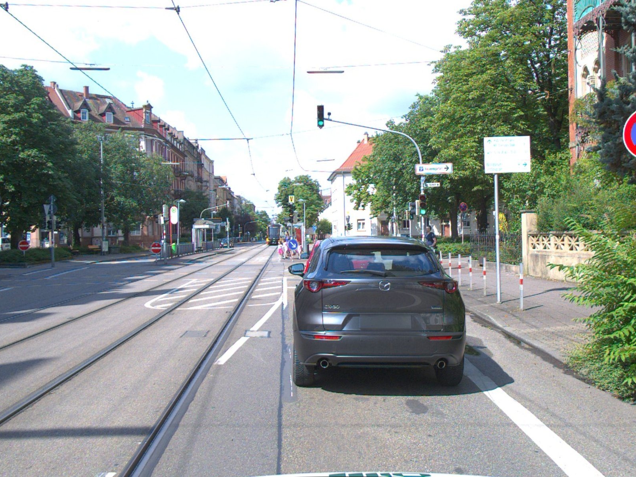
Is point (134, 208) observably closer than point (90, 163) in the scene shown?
No

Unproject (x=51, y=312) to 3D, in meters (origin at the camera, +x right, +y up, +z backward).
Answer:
(-5.78, -1.52, -14.21)

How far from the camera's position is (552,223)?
18970mm

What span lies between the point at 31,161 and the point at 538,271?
3639 centimetres

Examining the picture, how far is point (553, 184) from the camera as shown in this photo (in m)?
20.3

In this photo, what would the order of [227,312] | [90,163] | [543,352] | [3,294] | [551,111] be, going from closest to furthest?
[543,352] → [227,312] → [3,294] → [551,111] → [90,163]

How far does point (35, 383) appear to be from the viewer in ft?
23.0

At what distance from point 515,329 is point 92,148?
60.6 m

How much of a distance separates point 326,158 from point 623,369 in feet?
179

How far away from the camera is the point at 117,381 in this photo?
23.1 feet

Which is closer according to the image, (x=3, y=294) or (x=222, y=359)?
(x=222, y=359)

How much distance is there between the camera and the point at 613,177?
58.0 feet

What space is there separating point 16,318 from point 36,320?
0.93 meters

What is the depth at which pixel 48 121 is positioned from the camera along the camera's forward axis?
4753cm

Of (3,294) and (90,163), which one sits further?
(90,163)

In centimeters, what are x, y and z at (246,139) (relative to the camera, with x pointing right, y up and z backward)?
(-322, 425, -2910)

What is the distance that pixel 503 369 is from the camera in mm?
7648

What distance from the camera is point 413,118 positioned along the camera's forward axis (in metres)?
43.4

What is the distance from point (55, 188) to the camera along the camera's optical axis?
154 ft

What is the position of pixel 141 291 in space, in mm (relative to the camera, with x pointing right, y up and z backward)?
(-5191, -1494, -19162)

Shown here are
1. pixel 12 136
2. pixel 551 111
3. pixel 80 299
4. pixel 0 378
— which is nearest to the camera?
pixel 0 378

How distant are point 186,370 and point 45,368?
1.84 metres

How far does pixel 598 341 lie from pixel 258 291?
478 inches
